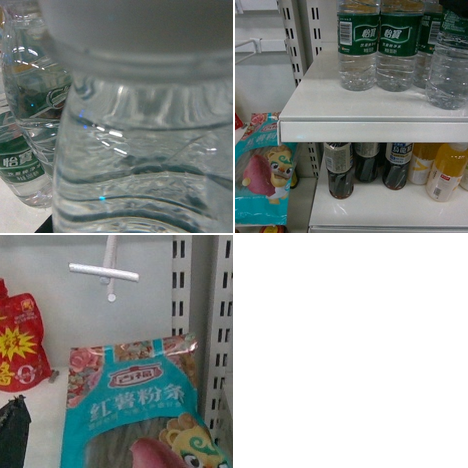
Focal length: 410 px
Prompt: Check which of the red pouch at (10, 343) and pixel (187, 421) is farther from the camera. Answer in a sentence.
Response: Of the red pouch at (10, 343) and pixel (187, 421), the camera is farther from the red pouch at (10, 343).

Prompt: Compared with pixel (18, 334), is pixel (64, 447) farther from the camera? (Y/N)
Response: N

Prompt: Give me the range from the camera to pixel (225, 330). Answer in a sentence.
Response: The distance from the camera to pixel (225, 330) is 64.2 cm.

Prompt: Along the camera's viewing axis, how much farther is pixel (141, 257) than pixel (119, 425)? Answer in a sentence.
Response: The extra depth of pixel (141, 257) over pixel (119, 425) is 8.4 cm.

Prompt: Pixel (190, 393) — depth? Answer in a sentence.
Response: In this image, the depth of pixel (190, 393) is roughly 53.4 cm.

